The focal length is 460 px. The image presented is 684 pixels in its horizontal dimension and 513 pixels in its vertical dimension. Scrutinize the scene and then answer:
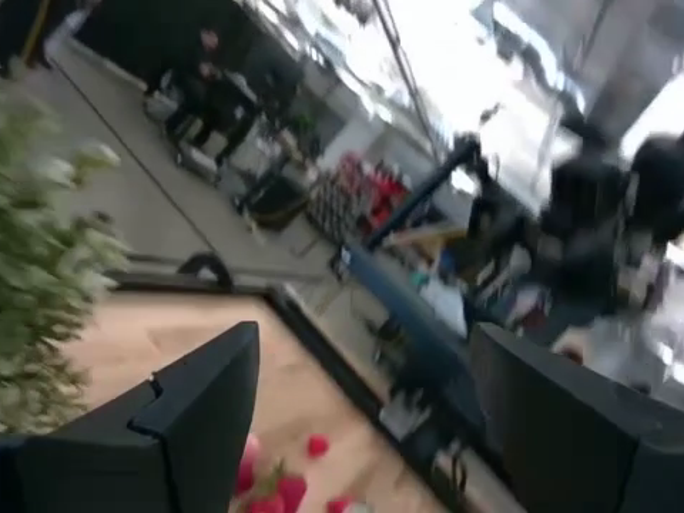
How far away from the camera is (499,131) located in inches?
167.84

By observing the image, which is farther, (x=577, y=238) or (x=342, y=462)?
(x=342, y=462)

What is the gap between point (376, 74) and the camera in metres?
4.324

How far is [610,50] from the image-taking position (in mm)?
3409

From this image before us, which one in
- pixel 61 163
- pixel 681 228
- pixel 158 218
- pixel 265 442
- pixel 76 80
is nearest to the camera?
pixel 61 163

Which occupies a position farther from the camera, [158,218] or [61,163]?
[158,218]

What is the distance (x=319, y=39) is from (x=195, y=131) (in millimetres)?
1495

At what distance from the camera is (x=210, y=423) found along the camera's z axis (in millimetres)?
70

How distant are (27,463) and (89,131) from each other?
3924 mm

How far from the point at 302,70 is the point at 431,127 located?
52.24 inches

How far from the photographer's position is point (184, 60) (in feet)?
14.545

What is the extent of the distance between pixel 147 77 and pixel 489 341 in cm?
510.6

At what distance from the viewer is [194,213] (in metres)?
3.648

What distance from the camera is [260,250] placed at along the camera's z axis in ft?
13.237

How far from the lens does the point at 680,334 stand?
3694 millimetres

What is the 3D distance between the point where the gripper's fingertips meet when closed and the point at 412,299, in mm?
1052

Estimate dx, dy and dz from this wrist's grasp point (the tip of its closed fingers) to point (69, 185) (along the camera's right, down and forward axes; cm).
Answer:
(-10.5, -4.6, 5.4)

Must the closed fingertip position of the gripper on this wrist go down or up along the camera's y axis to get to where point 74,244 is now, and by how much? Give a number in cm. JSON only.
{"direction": "up", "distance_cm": 2.4}

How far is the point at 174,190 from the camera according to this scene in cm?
373.5

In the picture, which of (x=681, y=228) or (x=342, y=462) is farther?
(x=342, y=462)

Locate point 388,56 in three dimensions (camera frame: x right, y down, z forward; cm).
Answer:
(42.2, -184.5, 427.9)

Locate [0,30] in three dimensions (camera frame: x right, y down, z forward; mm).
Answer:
(-2207, -1460, 2880)

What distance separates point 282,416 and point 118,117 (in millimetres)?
4356

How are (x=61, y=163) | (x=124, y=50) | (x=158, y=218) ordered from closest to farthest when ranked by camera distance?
(x=61, y=163) < (x=158, y=218) < (x=124, y=50)

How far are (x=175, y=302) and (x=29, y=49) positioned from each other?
3417 mm

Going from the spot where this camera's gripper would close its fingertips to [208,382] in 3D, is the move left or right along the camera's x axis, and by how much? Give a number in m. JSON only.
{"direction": "left", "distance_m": 0.027}

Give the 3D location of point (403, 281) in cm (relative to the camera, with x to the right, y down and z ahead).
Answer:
(15.9, 6.5, 120.5)
